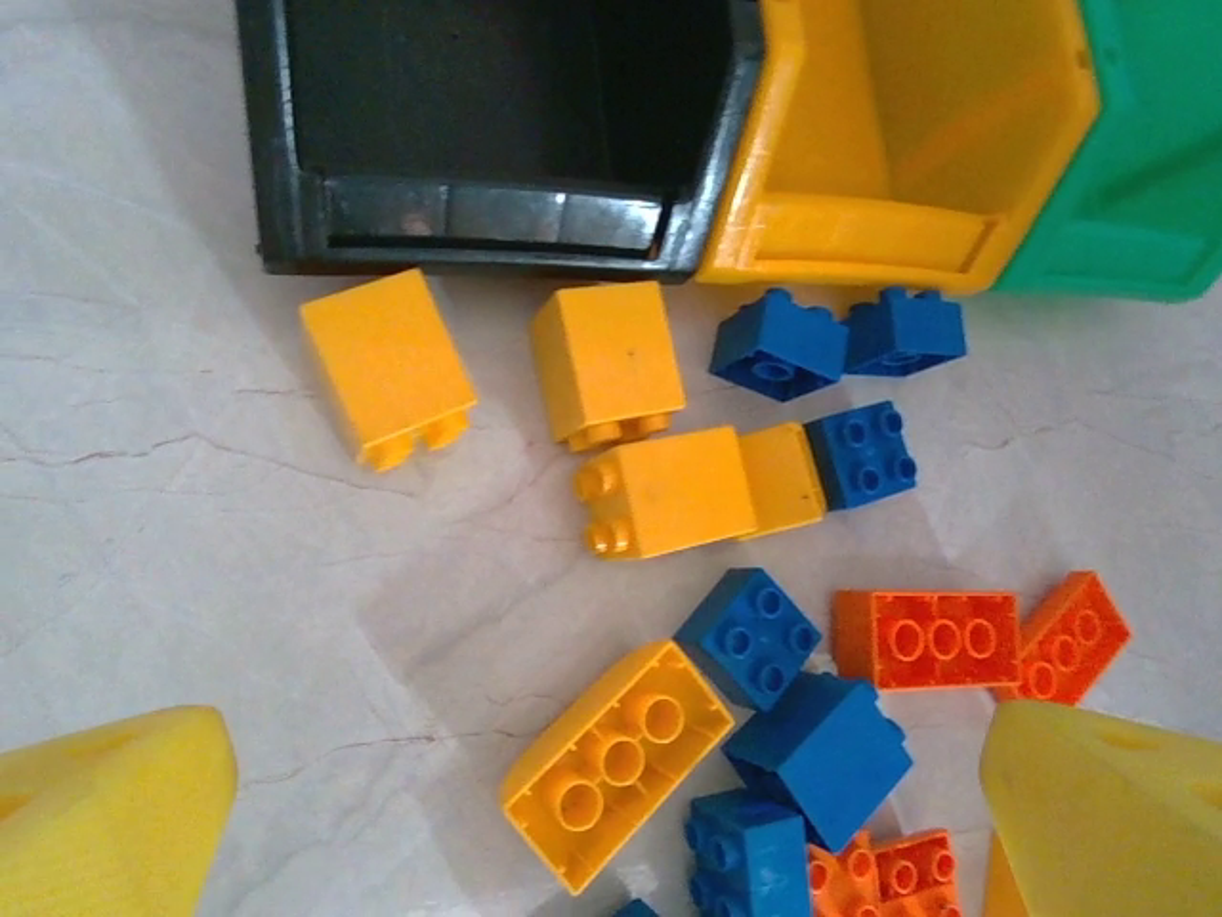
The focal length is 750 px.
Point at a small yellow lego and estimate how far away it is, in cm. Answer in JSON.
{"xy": [384, 348], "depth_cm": 18.6}
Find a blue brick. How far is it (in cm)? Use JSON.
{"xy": [745, 635], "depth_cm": 22.2}
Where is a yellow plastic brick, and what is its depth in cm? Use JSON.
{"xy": [604, 765], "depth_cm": 20.5}
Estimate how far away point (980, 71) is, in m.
0.262
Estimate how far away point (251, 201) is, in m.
0.210
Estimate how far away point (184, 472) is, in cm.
19.4
